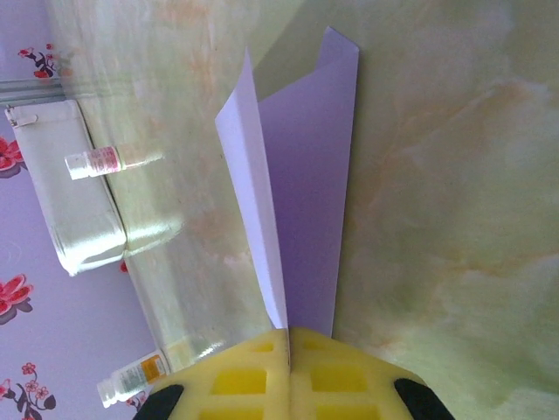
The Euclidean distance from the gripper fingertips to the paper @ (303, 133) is 5.7 cm.
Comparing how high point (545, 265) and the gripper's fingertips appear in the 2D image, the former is higher.
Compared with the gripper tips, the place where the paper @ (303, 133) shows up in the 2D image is higher.
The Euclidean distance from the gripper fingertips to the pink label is 35.7 cm.
